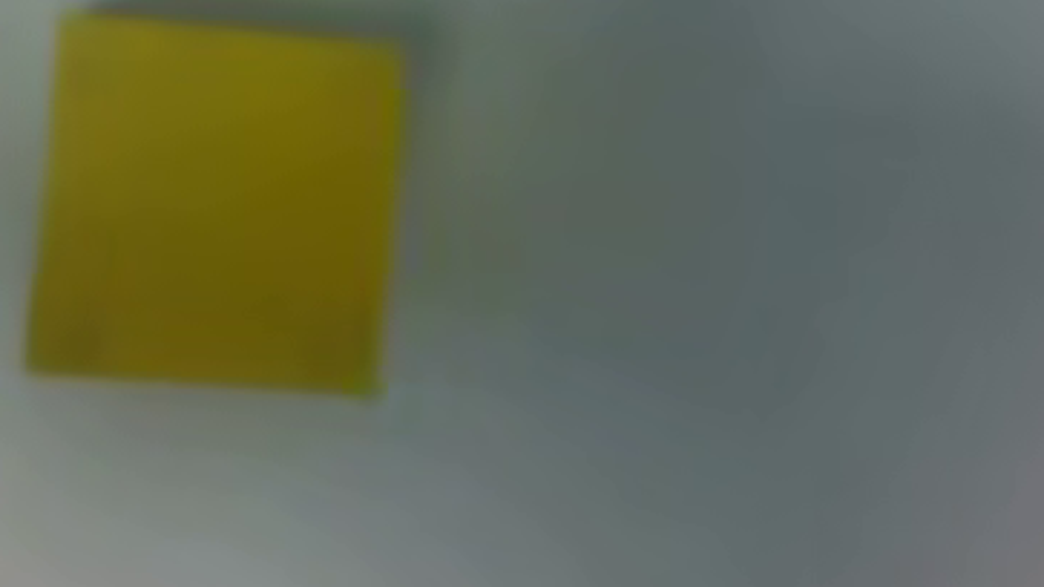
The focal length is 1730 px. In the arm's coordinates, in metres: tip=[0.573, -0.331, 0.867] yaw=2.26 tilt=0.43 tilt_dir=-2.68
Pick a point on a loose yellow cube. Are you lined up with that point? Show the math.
Loose yellow cube: pixel (220, 199)
Spot straight below the gripper: (312, 354)
Gap right in the image ≈ -0.009 m
Gap up in the image ≈ 0.017 m
Image right, in the arm's axes = (cos(yaw), sin(yaw)) = (cos(2.26), sin(2.26)) = (-0.636, 0.772)
Image up, in the arm's axes = (-sin(yaw), cos(yaw)) = (-0.772, -0.636)
Move = gap right × image right + gap up × image up = -0.009 × (-0.636, 0.772) + 0.017 × (-0.772, -0.636) = (-0.007, -0.018) m
Target = tip + move = (0.573, -0.331) + (-0.007, -0.018) = (0.566, -0.349) m
Distance to move = √((-0.007)² + (-0.018)²) = 0.019 m
Lined up (within 0.02 m)? 0.019 < 0.02, so yes
